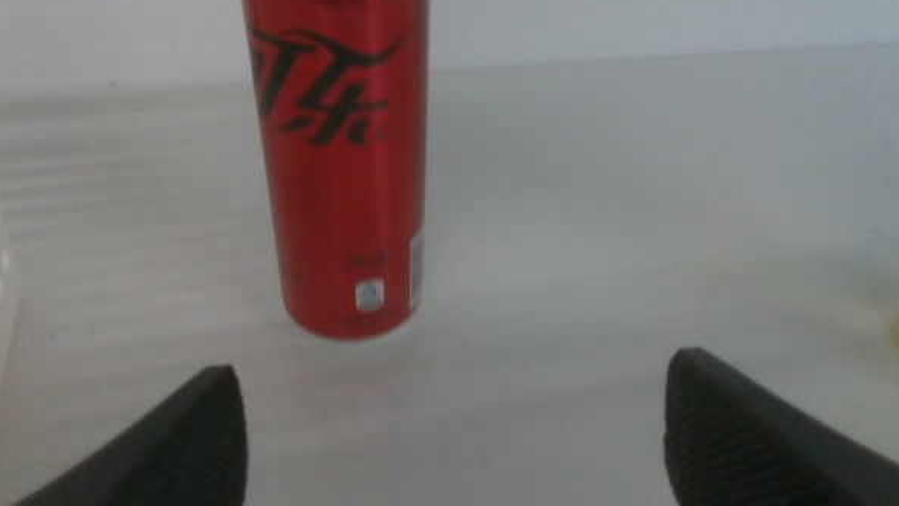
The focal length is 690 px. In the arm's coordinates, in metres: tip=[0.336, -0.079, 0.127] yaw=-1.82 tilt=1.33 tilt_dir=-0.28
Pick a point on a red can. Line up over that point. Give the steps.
Red can: at (337, 138)
Spot straight below the gripper: below the image
Offset right in the image ~ -0.033 m
Offset up in the image ~ 0.111 m
Image right, in the arm's axes = (cos(yaw), sin(yaw)) = (cos(-1.82), sin(-1.82)) = (-0.247, -0.969)
Image up, in the arm's axes = (-sin(yaw), cos(yaw)) = (0.969, -0.247)
Move = offset right * image right + offset up * image up = -0.033 * (-0.247, -0.969) + 0.111 * (0.969, -0.247) = (0.116, 0.005) m
Goal = tip + move = (0.336, -0.079) + (0.116, 0.005) = (0.452, -0.074) m
Distance to move = sqrt(0.116**2 + 0.005**2) = 0.116 m
Lined up before moving (within 0.02 m)? 0.116 >= 0.02, so no
